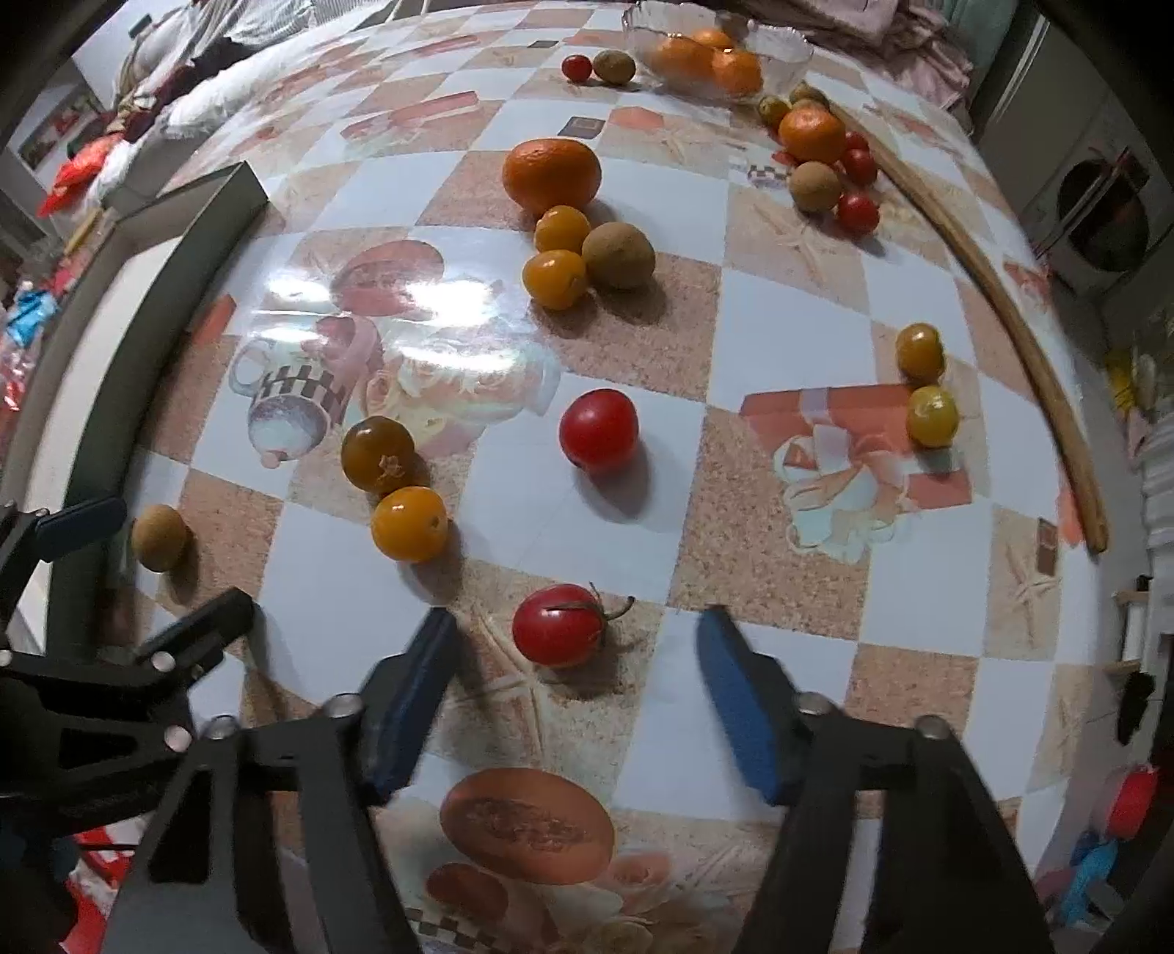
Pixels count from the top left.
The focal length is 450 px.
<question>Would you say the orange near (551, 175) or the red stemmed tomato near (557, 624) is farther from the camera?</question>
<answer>the orange</answer>
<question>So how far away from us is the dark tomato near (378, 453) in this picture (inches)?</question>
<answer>about 4.7 in</answer>
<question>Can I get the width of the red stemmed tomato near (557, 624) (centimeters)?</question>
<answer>about 2.5 cm</answer>
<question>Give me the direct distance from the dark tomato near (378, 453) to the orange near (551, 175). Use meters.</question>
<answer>about 0.116 m</answer>
